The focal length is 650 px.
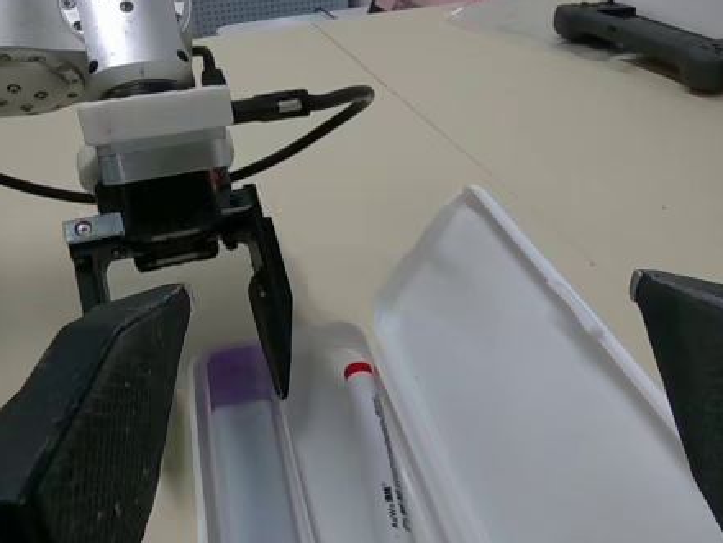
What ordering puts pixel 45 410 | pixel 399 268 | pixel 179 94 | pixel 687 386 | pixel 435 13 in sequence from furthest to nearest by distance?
pixel 435 13, pixel 399 268, pixel 179 94, pixel 687 386, pixel 45 410

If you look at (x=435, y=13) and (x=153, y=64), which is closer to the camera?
(x=153, y=64)

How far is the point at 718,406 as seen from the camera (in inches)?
3.18

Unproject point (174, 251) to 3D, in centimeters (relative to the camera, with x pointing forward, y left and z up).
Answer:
(27.3, 7.8, 0.8)

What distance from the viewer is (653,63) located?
27.00 inches

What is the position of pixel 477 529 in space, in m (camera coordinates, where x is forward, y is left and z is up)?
(0.255, -0.045, -0.099)

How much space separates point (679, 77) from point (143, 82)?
23.06 inches

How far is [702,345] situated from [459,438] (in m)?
0.200

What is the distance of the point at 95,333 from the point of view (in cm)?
7.6

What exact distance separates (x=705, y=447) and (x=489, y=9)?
2.792 feet

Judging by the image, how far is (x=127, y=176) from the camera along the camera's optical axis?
0.235m

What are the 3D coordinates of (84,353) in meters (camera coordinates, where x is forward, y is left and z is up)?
(0.072, 0.031, -0.009)

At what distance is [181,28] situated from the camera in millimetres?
267

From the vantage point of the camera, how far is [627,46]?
0.674 meters

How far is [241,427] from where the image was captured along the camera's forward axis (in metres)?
0.299

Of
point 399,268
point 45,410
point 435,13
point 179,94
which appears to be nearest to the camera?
point 45,410

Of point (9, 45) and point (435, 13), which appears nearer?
point (9, 45)

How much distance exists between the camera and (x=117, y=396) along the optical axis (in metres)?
0.073

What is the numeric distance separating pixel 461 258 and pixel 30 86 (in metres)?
0.199

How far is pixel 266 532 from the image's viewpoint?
0.258m

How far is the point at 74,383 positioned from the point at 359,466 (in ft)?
0.746

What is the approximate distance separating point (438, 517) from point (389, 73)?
0.513 meters

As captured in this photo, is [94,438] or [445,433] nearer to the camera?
[94,438]
